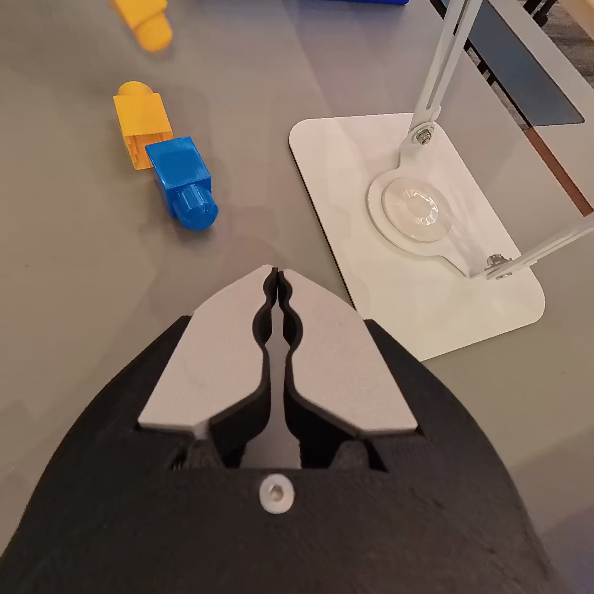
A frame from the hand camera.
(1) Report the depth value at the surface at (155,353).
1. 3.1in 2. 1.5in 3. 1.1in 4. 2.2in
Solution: 1
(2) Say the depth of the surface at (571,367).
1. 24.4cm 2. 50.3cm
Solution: 1
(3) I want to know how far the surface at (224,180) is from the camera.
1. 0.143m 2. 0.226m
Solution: 2
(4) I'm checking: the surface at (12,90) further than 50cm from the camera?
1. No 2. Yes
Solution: 1
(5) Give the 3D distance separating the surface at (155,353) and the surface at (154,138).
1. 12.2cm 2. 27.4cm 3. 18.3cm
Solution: 3
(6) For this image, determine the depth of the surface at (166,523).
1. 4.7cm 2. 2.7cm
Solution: 1
